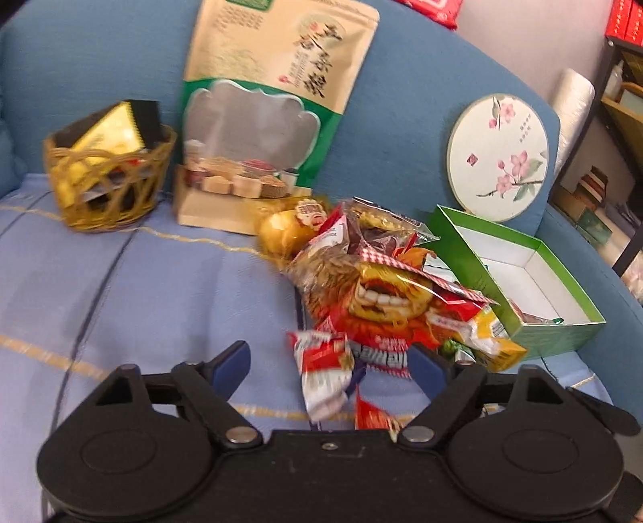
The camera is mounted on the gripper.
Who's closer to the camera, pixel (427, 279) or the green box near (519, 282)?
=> pixel (427, 279)
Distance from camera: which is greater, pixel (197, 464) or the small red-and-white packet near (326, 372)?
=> small red-and-white packet near (326, 372)
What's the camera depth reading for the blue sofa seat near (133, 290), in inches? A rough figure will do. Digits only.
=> 7
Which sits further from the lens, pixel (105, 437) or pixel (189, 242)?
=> pixel (189, 242)
